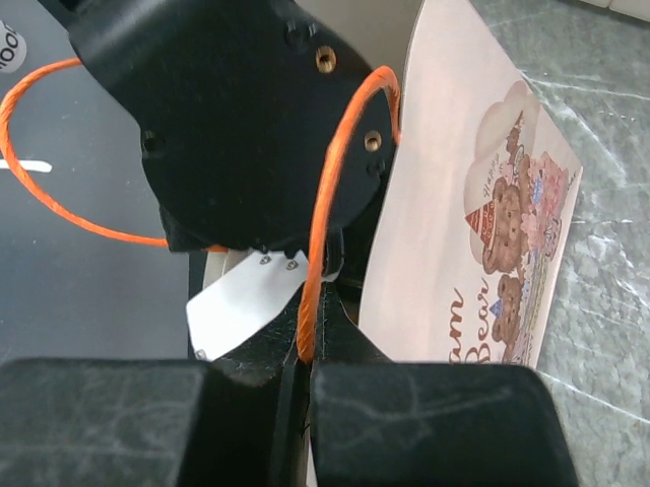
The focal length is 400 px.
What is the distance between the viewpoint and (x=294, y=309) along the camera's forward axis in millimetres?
112

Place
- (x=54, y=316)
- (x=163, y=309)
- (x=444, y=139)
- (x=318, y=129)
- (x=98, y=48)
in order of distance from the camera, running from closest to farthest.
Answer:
1. (x=98, y=48)
2. (x=318, y=129)
3. (x=444, y=139)
4. (x=163, y=309)
5. (x=54, y=316)

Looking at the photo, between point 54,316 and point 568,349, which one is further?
point 54,316

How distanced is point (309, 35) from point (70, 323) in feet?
1.87

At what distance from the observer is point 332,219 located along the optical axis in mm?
106

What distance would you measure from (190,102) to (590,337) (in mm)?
428

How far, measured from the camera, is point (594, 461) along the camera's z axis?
371 mm

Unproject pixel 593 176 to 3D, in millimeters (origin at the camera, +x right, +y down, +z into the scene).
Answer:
(259, -65, 393)

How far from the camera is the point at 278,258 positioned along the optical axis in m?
0.20

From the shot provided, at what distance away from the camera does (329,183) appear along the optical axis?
90 millimetres

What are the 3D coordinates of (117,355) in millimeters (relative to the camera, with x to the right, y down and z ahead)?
(-268, 143, 494)

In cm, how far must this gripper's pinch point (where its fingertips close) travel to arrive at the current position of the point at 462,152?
8.4

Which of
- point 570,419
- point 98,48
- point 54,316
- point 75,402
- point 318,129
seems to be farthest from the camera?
point 54,316

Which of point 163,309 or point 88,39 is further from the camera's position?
point 163,309

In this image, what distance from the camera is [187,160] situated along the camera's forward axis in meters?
0.08

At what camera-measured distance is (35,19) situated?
577 millimetres

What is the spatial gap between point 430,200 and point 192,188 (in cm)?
9.6

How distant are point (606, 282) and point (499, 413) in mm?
433

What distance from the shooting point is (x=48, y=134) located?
552 mm

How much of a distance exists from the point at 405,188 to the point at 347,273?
5.5 centimetres

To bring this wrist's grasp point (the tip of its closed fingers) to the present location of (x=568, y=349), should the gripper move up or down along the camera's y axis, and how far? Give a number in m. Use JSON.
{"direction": "down", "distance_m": 0.087}

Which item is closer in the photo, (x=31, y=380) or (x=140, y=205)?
(x=31, y=380)

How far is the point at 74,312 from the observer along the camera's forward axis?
1.689 ft

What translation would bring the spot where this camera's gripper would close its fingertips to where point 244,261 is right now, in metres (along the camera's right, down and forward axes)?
(-0.038, -0.009, 0.049)

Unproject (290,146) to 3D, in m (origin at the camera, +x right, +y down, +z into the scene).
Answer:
(-0.009, -0.021, 0.089)

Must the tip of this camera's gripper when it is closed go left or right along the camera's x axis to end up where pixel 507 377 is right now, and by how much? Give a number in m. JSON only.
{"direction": "right", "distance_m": 0.020}

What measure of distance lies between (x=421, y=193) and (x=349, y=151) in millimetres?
59
